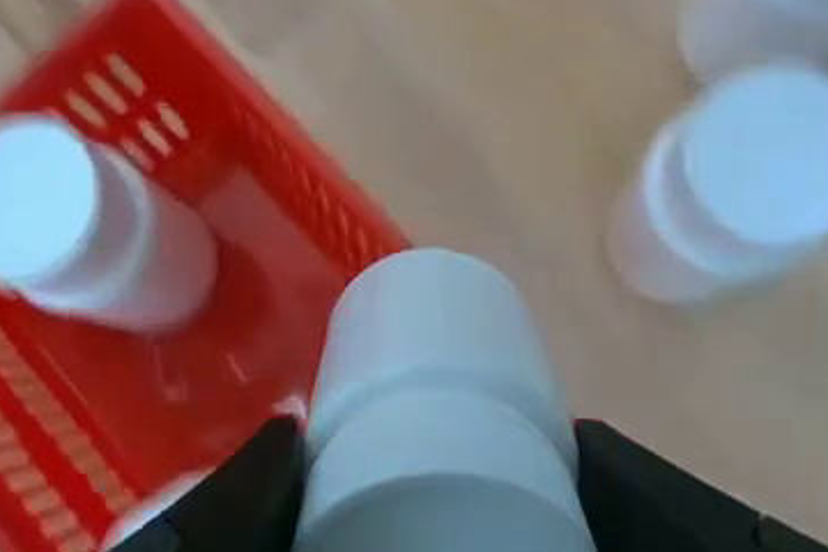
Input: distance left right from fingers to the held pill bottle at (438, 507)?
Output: Left 0.3 centimetres.
